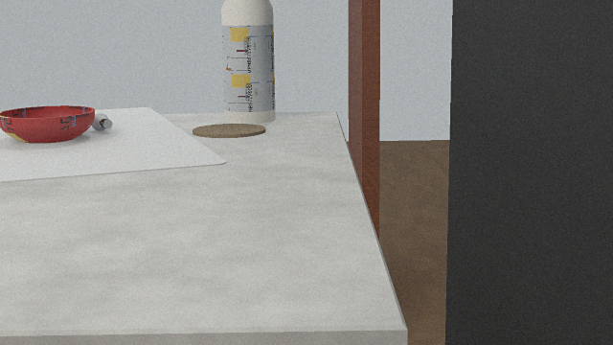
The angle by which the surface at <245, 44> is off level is 90°.
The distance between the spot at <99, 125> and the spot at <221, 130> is 6.0 in.
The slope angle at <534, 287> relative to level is 90°.
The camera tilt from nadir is 78°.
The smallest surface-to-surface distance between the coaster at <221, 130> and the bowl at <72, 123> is 4.5 in.
